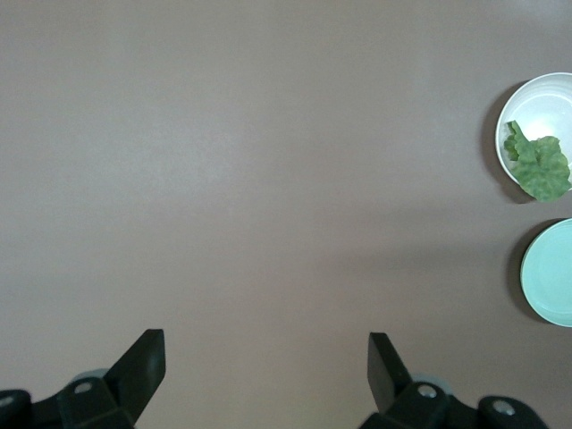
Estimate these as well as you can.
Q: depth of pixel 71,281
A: 633 millimeters
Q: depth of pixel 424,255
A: 625 millimeters
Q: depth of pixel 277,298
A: 635 millimeters
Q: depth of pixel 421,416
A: 94 millimeters
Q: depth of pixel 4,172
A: 612 millimeters
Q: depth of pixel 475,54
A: 585 millimeters
